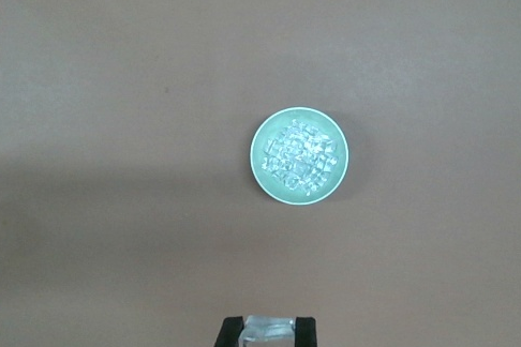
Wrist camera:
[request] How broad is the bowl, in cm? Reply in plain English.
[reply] It measures about 13.7 centimeters.
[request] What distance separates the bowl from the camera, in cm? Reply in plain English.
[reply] It's roughly 58.7 centimeters from the lens.
